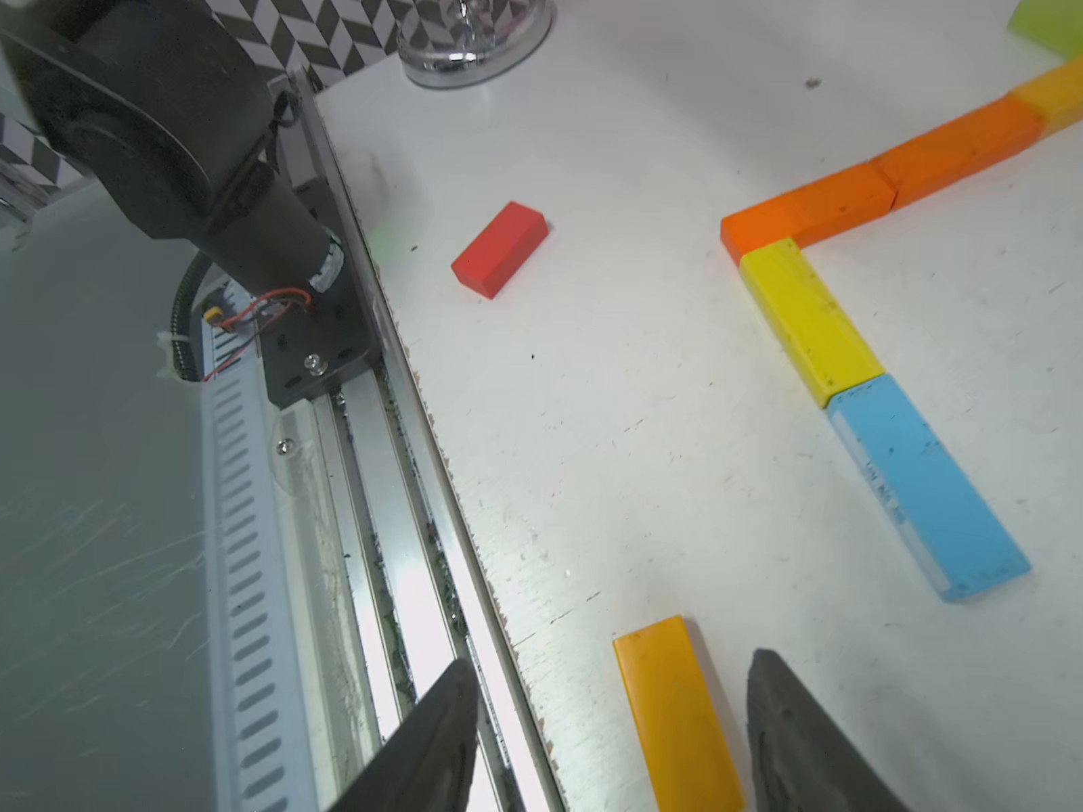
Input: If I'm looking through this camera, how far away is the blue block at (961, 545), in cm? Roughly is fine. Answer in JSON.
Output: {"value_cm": 17}
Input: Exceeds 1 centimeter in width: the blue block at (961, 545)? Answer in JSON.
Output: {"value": true}
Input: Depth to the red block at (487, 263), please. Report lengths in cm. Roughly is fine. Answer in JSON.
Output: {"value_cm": 28}
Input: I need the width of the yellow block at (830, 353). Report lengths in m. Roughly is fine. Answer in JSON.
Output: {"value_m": 0.03}
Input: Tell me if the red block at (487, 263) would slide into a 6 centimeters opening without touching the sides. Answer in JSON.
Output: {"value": true}
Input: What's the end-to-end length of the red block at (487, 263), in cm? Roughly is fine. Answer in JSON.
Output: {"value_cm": 6}
